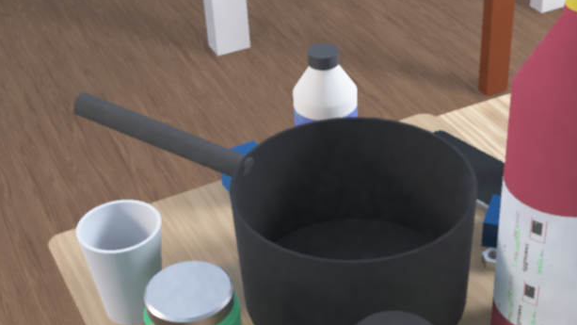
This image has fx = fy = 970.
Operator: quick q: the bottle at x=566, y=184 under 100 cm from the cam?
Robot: yes
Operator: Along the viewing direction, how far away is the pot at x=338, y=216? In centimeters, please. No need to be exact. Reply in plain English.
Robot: The pot at x=338, y=216 sits 93 cm from the camera.
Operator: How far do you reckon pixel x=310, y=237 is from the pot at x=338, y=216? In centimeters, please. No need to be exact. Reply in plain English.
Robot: The estimated distance from the pot at x=338, y=216 to pixel x=310, y=237 is 4 cm.
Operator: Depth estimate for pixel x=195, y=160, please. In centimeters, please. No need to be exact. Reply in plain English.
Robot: Relative to the camera, pixel x=195, y=160 sits at a depth of 84 cm.
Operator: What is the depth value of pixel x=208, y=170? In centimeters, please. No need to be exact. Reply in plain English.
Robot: Measured from the camera, pixel x=208, y=170 is 207 cm away.
